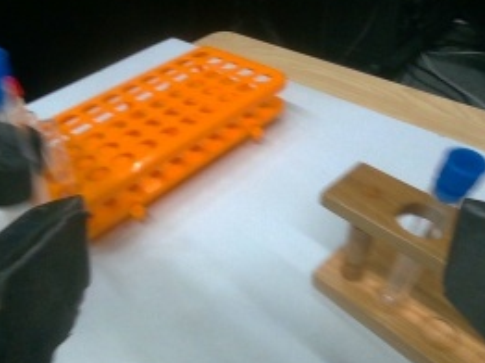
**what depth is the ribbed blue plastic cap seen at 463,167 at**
15.2 centimetres

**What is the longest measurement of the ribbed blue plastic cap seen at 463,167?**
2.3 centimetres

